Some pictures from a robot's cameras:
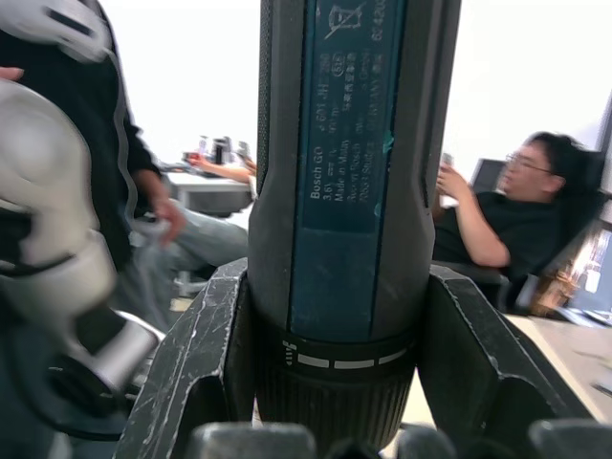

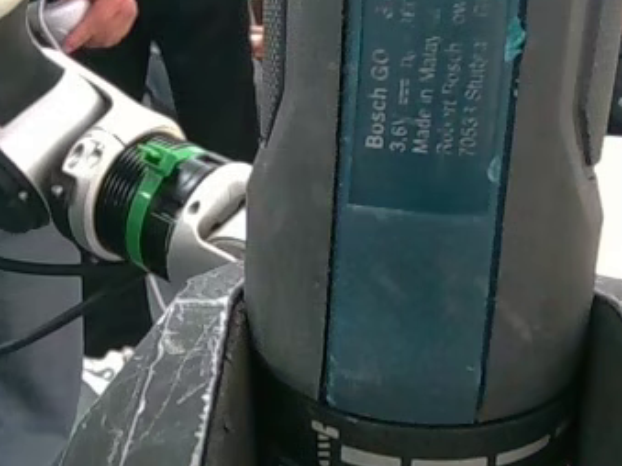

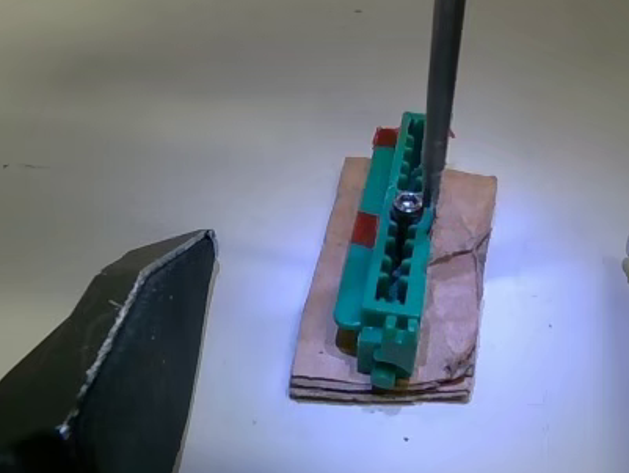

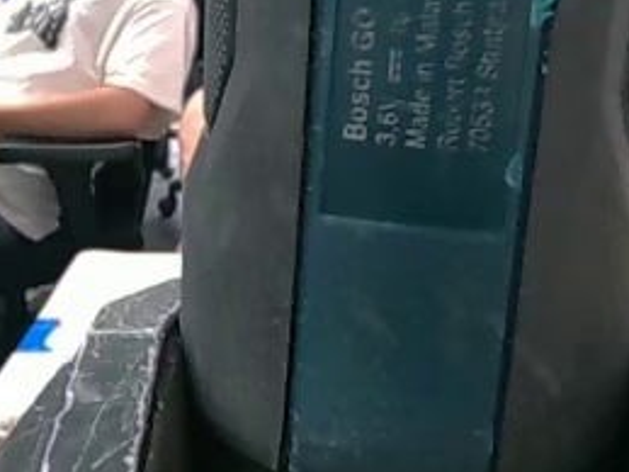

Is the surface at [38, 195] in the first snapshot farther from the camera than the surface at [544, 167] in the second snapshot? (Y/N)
Y
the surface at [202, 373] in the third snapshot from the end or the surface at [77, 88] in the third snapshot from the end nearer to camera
surface at [202, 373] in the third snapshot from the end
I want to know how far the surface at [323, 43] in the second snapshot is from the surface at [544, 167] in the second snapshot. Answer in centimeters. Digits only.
2.3
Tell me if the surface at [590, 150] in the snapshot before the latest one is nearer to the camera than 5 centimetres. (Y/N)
N
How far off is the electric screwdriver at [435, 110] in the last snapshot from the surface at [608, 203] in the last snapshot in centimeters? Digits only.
1.4
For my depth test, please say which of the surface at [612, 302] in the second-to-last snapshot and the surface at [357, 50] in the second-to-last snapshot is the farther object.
surface at [357, 50] in the second-to-last snapshot
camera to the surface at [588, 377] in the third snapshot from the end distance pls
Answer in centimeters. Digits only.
7.8
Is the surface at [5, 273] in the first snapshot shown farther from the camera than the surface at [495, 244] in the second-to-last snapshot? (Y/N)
Y
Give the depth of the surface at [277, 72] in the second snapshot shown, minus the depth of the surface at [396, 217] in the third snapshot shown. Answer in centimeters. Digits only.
-2.6
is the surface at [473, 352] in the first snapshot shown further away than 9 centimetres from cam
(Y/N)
N
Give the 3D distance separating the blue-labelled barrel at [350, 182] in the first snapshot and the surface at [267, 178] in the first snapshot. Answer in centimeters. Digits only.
1.5
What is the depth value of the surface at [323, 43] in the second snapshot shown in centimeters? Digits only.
6.3
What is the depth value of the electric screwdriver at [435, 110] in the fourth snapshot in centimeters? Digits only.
6.1
